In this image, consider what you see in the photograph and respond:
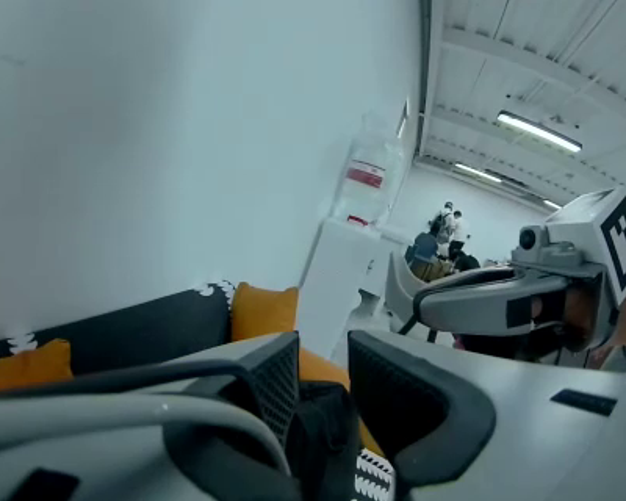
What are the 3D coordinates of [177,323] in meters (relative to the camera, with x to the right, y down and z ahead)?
(-0.283, 0.159, 0.459)

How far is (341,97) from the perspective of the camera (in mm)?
809

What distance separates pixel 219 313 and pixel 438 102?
394.6 centimetres

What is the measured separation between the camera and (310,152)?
31.03 inches

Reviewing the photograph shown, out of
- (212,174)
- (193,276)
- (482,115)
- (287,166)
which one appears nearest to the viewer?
(212,174)

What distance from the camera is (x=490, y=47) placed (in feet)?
4.328

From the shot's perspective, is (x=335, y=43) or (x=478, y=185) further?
(x=478, y=185)

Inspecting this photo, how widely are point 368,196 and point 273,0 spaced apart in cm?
85.5

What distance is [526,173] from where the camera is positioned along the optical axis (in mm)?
3577

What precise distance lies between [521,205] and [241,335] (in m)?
6.349

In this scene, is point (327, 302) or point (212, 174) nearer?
point (212, 174)

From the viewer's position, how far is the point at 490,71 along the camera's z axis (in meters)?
1.726

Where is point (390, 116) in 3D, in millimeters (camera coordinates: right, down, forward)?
(609, -1038, 1606)

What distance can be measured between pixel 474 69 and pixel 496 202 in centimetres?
379.4

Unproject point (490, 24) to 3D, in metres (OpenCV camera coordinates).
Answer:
(1.532, -1.875, 1.150)

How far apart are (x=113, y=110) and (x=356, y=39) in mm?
904

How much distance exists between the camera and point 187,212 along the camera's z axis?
447mm

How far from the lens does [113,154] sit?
0.875 feet

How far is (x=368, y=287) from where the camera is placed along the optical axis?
2.167 metres

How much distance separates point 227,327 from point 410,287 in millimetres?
951

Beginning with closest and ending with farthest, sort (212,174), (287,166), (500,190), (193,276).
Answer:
(212,174) < (193,276) < (287,166) < (500,190)

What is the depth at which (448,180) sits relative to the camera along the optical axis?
4.948 meters

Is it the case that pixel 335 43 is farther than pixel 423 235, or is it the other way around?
pixel 423 235
